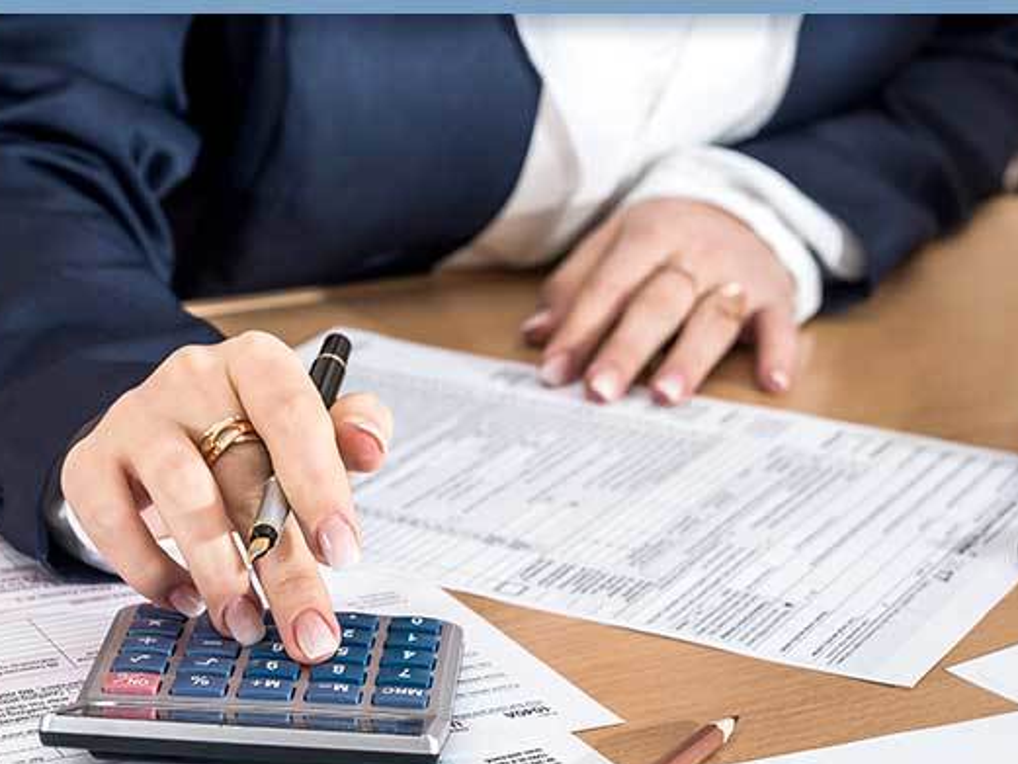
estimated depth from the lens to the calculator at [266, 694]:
34 inches
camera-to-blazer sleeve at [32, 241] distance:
44 inches
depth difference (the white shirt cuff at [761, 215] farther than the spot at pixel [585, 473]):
7 inches
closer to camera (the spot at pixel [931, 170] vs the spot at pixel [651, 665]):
the spot at pixel [651, 665]
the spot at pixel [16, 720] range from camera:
35 inches
